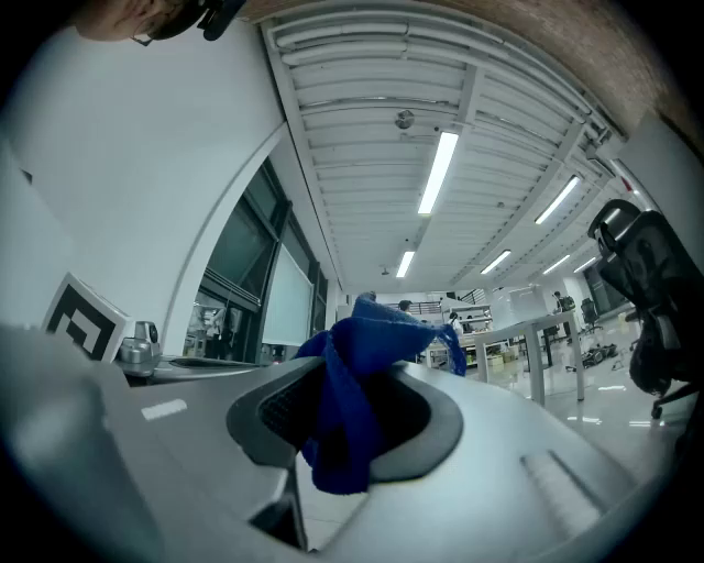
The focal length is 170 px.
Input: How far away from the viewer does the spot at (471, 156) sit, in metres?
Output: Somewhere near 1.569 m.
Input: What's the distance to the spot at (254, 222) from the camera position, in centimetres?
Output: About 143.6 cm.
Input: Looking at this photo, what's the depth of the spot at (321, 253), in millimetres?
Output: Looks like 3216 mm.
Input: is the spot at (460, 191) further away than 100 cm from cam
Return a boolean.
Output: true
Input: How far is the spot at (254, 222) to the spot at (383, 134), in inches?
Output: They're about 65.5 in apart.
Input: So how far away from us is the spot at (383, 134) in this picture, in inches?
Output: About 59.0 in from the camera.
